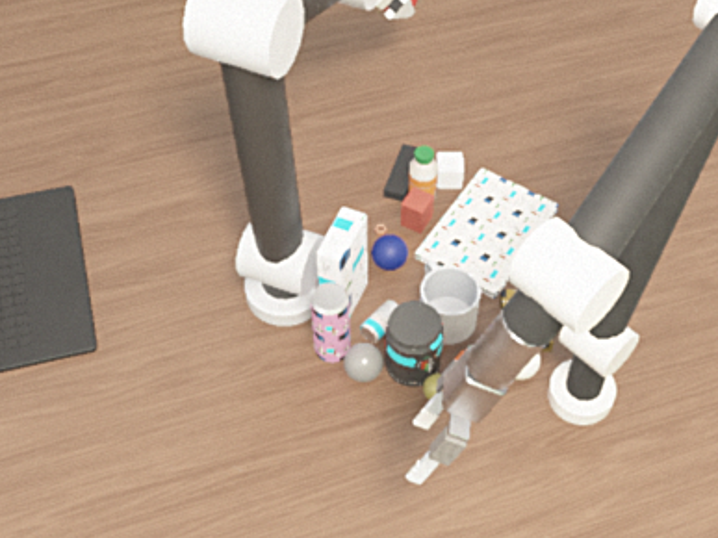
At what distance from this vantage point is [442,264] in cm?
164.0

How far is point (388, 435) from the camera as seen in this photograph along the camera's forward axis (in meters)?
1.480

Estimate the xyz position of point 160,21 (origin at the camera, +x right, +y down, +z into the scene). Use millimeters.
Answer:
(-366, -458, 1996)

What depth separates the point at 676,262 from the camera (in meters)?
1.654

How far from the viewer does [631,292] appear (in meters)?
1.278

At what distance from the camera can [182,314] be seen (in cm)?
160.6

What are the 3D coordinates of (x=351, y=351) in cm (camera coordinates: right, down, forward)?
(-1.0, 11.7, 150.3)

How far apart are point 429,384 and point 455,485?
5.74 inches

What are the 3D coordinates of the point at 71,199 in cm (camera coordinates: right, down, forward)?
(-45.8, -11.1, 172.6)

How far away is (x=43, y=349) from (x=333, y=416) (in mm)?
432

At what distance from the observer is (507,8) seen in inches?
79.39

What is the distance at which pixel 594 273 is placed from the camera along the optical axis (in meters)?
0.876

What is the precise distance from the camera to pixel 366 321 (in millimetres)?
1560

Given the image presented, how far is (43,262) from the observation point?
165.2 centimetres
